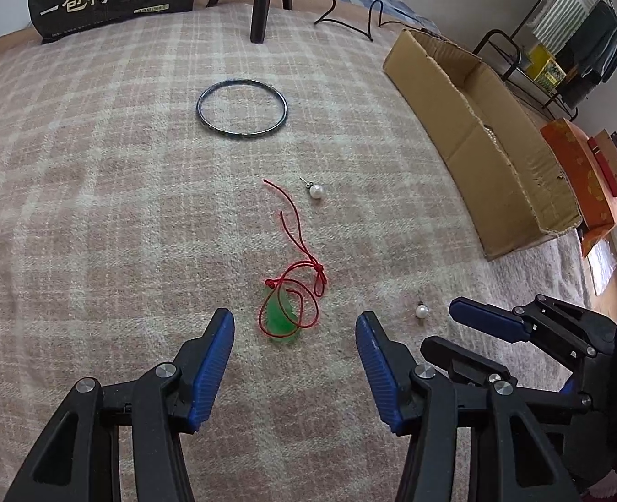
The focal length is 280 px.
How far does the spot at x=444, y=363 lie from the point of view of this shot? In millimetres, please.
138 millimetres.
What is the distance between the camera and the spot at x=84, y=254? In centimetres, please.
12 centimetres.
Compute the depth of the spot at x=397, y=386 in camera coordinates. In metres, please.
0.07 metres.
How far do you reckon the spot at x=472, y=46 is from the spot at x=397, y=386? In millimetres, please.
2469 millimetres.
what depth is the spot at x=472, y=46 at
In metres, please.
1.47 metres.
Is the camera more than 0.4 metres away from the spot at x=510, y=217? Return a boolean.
False
